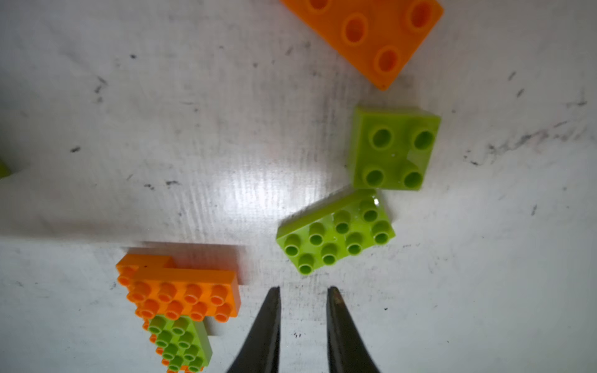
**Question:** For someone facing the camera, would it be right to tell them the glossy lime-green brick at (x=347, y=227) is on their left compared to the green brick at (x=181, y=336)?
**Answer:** Yes.

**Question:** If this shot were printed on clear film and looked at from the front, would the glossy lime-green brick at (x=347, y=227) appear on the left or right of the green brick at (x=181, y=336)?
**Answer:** Right.

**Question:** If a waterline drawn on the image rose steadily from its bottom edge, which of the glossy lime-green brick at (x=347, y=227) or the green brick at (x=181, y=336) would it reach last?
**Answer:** The glossy lime-green brick.

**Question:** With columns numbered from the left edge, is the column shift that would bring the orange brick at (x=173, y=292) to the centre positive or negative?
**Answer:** Positive.

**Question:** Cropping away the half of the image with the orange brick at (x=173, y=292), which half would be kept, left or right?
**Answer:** Right.

